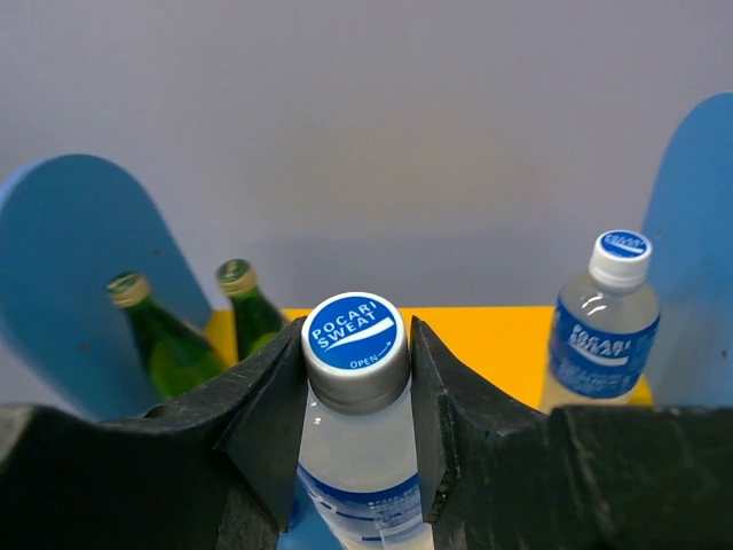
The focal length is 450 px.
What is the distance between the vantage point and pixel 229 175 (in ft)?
1.847

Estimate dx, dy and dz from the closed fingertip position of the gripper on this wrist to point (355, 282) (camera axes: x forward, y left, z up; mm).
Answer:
(509, 24, 4)

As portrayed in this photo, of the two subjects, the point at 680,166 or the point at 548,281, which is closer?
the point at 680,166

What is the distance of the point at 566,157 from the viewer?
49.2 centimetres

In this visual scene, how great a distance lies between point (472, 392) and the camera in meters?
0.084

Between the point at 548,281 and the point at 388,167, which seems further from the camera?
the point at 548,281

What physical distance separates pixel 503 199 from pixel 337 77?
9.29 inches

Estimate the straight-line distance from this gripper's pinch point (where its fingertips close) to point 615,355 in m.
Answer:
0.212

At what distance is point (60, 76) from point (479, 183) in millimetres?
494

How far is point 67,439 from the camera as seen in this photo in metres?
0.037

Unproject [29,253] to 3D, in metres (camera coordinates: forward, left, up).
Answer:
(0.331, 0.258, 0.014)

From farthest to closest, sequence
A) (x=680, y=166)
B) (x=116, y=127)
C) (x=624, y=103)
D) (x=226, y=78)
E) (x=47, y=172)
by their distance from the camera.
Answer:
(x=116, y=127)
(x=226, y=78)
(x=624, y=103)
(x=47, y=172)
(x=680, y=166)

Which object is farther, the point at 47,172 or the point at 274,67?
the point at 274,67

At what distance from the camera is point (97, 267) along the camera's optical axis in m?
0.394

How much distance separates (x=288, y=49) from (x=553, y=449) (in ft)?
1.630

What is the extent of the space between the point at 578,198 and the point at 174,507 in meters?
0.549

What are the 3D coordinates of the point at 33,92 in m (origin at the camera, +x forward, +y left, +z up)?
(0.520, 0.399, 0.211)

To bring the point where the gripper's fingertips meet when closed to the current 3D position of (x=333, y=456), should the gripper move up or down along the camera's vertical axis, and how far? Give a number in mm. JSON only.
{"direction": "down", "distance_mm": 40}

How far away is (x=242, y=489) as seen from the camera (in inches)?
2.91

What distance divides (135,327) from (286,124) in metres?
0.271

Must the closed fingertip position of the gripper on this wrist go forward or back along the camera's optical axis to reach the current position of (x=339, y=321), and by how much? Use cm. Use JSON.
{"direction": "back", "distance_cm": 2.0}

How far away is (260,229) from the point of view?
2.017 ft

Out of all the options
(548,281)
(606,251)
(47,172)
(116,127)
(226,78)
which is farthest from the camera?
(548,281)

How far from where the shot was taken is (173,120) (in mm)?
523

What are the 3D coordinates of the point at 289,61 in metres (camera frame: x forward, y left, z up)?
(0.463, 0.089, 0.219)

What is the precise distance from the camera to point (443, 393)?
0.083 m

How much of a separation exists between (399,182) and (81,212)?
32.6cm
